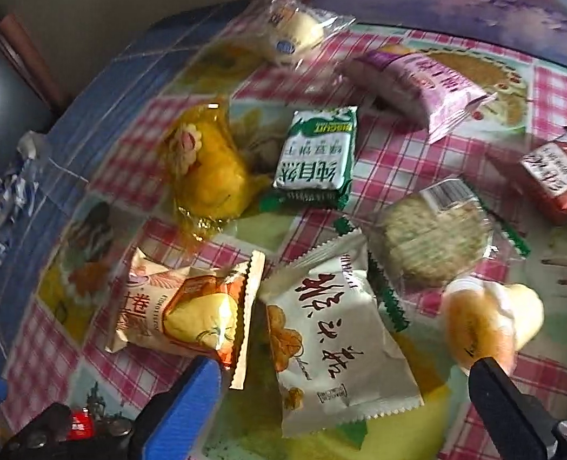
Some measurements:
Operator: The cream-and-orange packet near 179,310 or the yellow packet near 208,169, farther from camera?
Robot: The yellow packet.
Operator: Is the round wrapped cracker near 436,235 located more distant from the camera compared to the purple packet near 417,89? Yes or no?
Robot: No.
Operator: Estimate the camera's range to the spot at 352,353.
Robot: About 13.2 cm.
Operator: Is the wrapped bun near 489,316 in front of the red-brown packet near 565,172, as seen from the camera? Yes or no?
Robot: Yes.
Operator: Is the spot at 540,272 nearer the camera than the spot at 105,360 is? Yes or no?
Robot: Yes.
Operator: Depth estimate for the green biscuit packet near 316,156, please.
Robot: About 18.7 cm.
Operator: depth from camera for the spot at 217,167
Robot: About 19.1 cm.
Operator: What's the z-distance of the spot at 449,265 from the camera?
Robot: About 13.5 cm.
